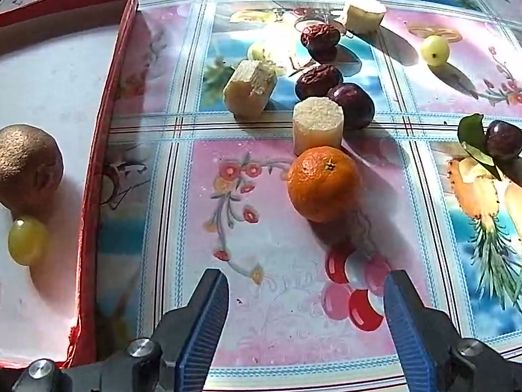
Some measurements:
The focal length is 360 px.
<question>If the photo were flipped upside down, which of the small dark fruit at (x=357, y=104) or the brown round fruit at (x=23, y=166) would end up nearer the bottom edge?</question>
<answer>The small dark fruit.</answer>
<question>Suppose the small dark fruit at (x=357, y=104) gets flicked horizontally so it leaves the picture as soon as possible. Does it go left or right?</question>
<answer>Right.</answer>
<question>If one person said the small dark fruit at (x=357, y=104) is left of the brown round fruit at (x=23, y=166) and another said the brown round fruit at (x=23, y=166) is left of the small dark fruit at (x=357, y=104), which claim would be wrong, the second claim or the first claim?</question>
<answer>The first claim.</answer>
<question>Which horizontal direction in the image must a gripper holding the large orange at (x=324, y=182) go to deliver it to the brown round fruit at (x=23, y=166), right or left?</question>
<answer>Left.</answer>
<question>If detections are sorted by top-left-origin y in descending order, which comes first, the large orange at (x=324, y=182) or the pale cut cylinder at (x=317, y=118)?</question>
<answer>The large orange.</answer>
